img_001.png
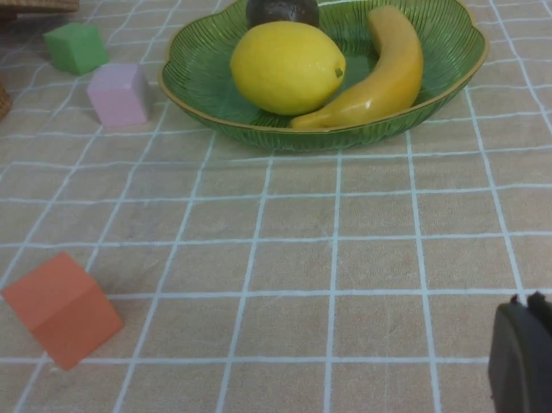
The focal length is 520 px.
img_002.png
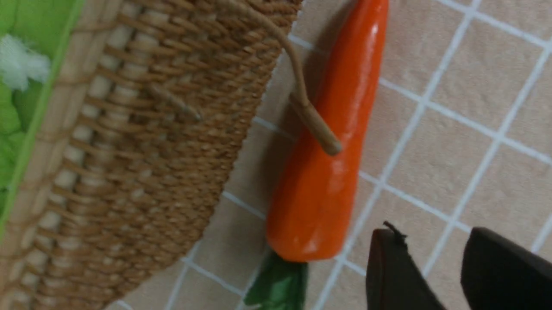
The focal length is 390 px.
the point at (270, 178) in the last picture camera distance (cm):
22.0
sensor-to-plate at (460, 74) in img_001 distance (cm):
38.2
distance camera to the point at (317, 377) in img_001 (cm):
23.8
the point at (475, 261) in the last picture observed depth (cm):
10.3
